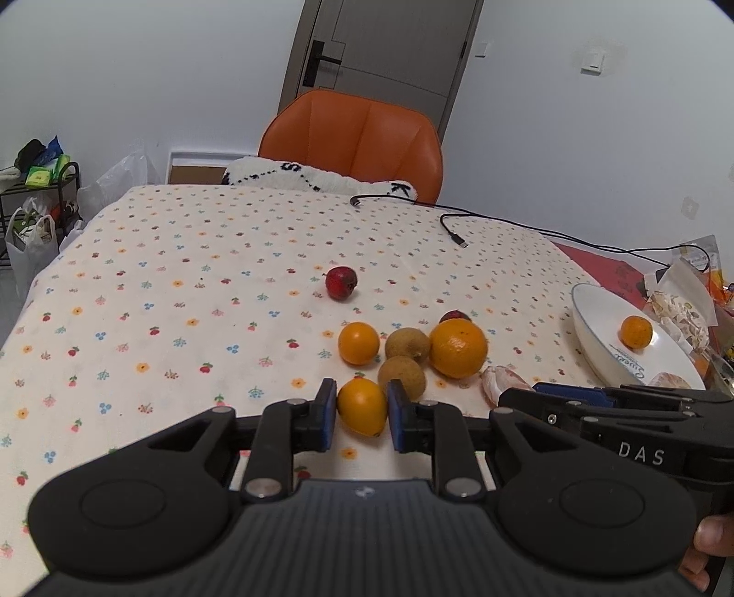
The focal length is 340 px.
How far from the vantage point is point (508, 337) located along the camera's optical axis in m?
0.276

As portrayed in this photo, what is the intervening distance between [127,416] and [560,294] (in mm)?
461

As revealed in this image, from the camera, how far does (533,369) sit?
0.808 feet

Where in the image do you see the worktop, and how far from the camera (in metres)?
[183,285], 0.225 metres

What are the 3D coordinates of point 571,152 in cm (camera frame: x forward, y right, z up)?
(96.5, 73.9, 55.3)

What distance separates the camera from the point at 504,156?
4.210 ft

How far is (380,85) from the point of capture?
1.424 meters

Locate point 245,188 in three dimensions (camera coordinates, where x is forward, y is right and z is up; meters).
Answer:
(0.427, -0.163, 0.162)

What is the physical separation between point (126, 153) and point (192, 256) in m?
1.549

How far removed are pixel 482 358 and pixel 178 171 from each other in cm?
157.7

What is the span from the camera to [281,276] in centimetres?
26.7

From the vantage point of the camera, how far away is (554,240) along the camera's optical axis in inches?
26.44

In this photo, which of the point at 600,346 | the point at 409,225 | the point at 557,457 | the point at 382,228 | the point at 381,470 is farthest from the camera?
the point at 409,225

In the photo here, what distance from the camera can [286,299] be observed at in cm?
24.4

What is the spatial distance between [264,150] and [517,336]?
76.2 cm

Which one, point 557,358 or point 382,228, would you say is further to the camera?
point 382,228

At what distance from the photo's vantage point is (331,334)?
0.739ft

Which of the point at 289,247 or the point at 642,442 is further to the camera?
the point at 289,247
